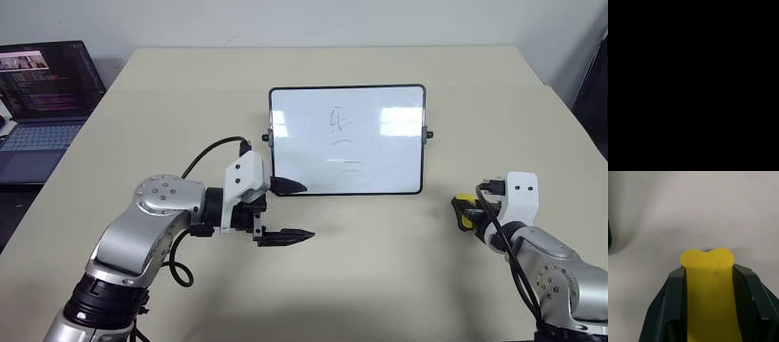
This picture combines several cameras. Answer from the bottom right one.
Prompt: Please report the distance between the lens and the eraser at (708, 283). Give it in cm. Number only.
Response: 9.2

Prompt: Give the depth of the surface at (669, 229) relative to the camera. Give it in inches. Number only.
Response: 4.3

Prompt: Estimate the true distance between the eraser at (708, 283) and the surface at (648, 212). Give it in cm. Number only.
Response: 5.9

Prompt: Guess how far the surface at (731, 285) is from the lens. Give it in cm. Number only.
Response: 9.2

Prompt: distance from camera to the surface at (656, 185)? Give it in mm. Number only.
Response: 110

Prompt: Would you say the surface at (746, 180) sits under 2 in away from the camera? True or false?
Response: False

